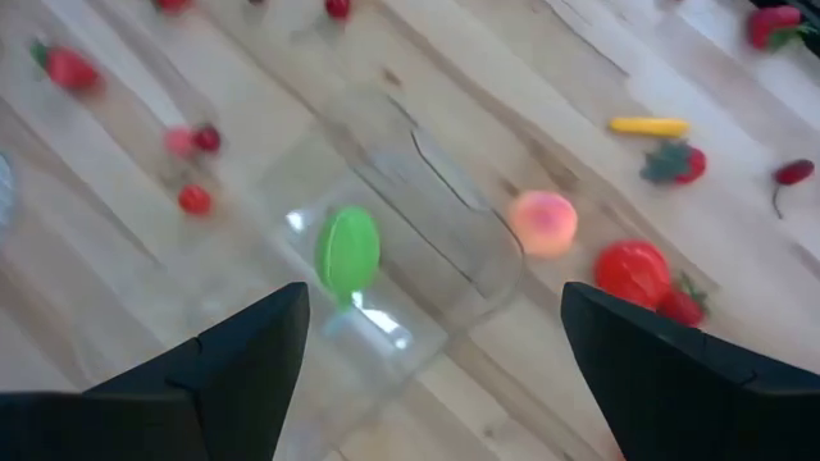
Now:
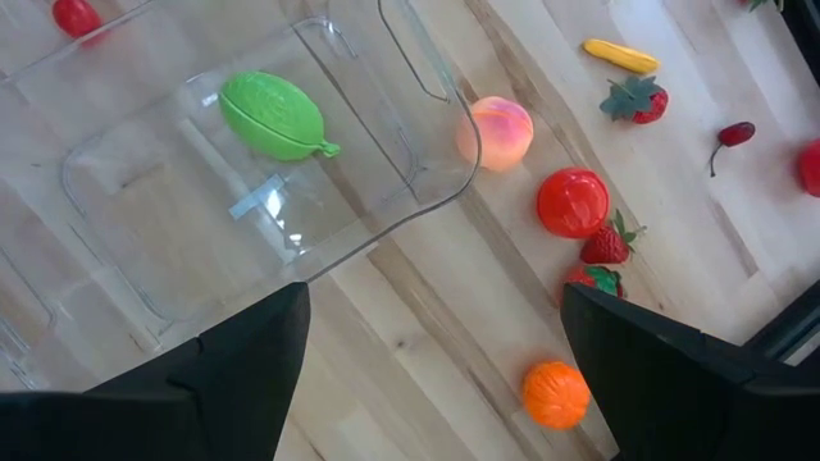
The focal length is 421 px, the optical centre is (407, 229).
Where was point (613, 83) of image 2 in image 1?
[647, 153]
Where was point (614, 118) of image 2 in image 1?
[657, 184]
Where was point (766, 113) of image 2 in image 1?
out of view
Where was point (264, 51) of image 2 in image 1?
[332, 192]
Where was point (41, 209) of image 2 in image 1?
hidden
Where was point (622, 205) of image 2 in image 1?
[687, 265]
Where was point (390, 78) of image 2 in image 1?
[439, 192]
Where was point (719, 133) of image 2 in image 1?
[774, 176]
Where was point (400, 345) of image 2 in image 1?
[488, 433]
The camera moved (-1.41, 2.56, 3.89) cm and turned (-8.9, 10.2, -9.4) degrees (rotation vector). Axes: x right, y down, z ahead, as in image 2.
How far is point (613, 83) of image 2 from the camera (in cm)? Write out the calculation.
Same point in image 1: (647, 153)
Lens distortion: small
Without the rotation = (647, 153) rotated by (8.9, -10.2, 9.4) degrees = (576, 126)
Shift in y = 126 - 83 = 43 px
Pixels from centre = 126 - 229 = -103 px
Depth = (focal length * move down - pixels from centre * move ahead) / shift = (421 * 2.56 - (-103) * 3.89) / 43 = (1077.76 - (-400.67)) / 43 = 1478.43 / 43 = 34.4 cm
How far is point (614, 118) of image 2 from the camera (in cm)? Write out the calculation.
Same point in image 1: (657, 184)
Lens distortion: small
Without the rotation = (657, 184) rotated by (8.9, -10.2, 9.4) degrees = (577, 157)
Shift in y = 157 - 118 = 39 px
Pixels from centre = 157 - 229 = -72 px
Depth = (focal length * move down - pixels from centre * move ahead) / shift = (421 * 2.56 - (-72) * 3.89) / 39 = (1077.76 - (-280.08)) / 39 = 1357.84 / 39 = 34.8 cm
